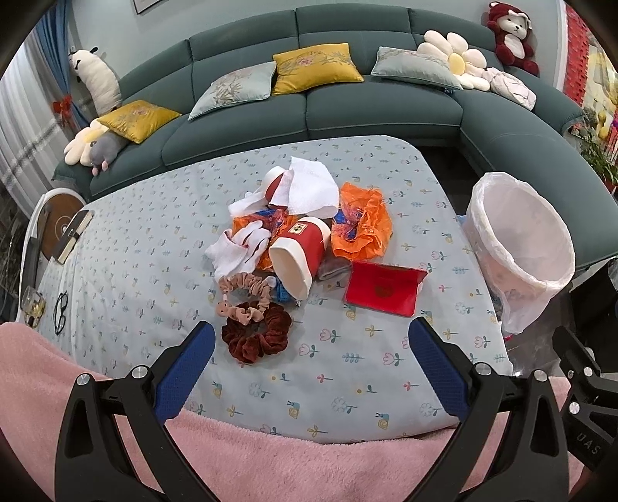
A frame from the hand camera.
**Taking 200 millimeters as the threshold, is the white cloth at (237, 249) beyond it from the camera?
Options: No | Yes**
Yes

**What distance is the pink scrunchie at (243, 293) from the camera at?
Options: 317 millimeters | 613 millimeters | 2288 millimeters | 1184 millimeters**
317 millimeters

**Distance of the dark red scrunchie at (256, 336) from the lens?
Options: 395 millimeters | 258 millimeters | 604 millimeters**
258 millimeters

**From the viewpoint of this shot, is the tipped red paper cup at (299, 254) under 100 millimeters away?
Options: No | Yes**
No

**Looking at this photo, what's the depth of the red envelope at (382, 288)?
Options: 800 millimeters | 483 millimeters | 291 millimeters | 176 millimeters**
291 millimeters

